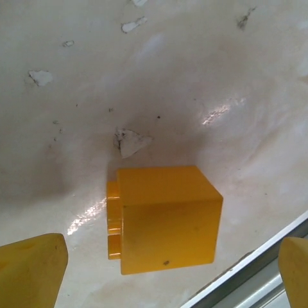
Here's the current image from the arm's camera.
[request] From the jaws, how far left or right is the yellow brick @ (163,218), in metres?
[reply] left 0.004 metres
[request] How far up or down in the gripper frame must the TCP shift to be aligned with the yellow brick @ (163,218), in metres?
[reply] up 0.011 metres
